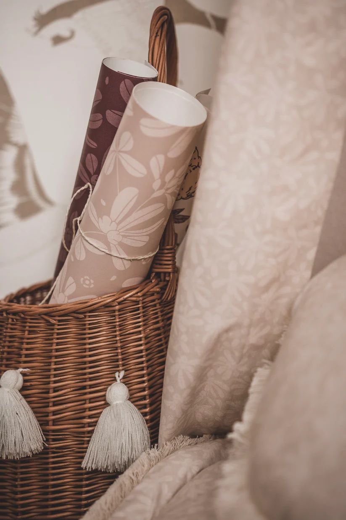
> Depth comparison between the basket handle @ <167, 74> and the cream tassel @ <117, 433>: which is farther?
the basket handle
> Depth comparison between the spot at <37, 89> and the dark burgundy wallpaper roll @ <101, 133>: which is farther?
the spot at <37, 89>
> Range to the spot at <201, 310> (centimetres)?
41.5 cm
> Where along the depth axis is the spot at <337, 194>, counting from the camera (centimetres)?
39.1 cm
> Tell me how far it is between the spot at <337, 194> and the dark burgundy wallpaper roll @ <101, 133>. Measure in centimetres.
30.2 cm
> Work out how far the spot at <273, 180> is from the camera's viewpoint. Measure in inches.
15.1 in
